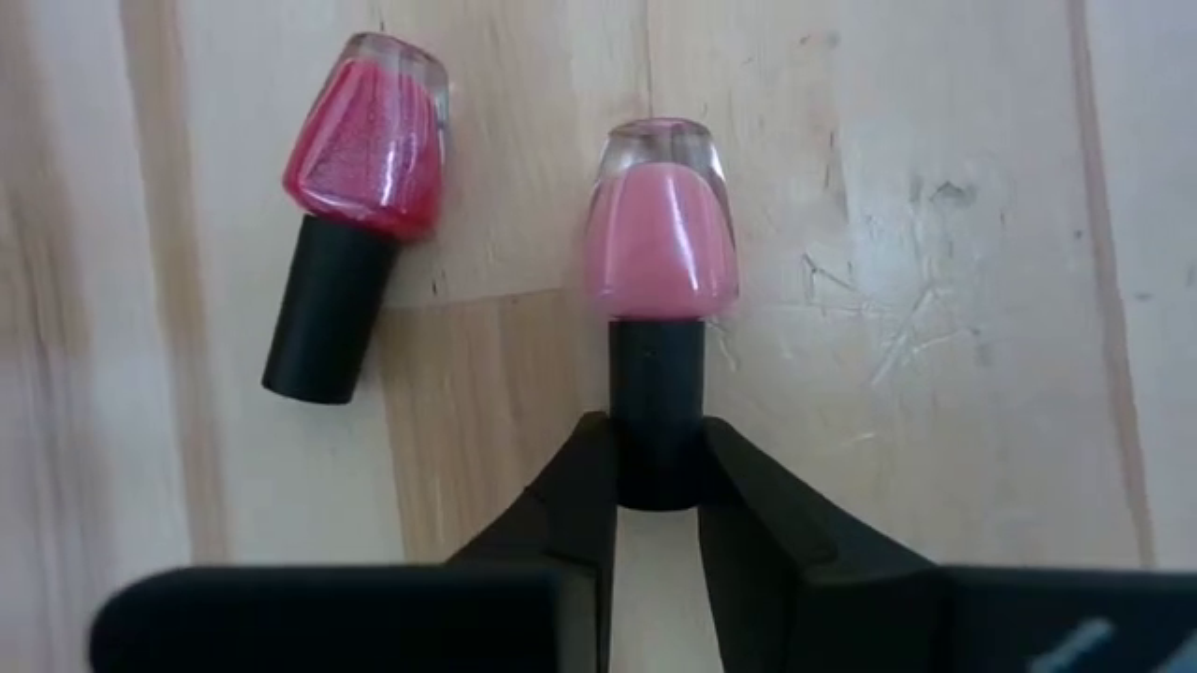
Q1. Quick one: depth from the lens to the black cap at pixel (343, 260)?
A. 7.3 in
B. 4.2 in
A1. B

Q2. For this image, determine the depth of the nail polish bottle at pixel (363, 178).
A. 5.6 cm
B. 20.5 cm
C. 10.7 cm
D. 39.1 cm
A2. C

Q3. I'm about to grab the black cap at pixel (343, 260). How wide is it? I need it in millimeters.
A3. 16 mm

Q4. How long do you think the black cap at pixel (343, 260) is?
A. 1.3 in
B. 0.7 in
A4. A

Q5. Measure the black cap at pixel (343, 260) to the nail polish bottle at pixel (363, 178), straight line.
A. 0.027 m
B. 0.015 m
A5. B

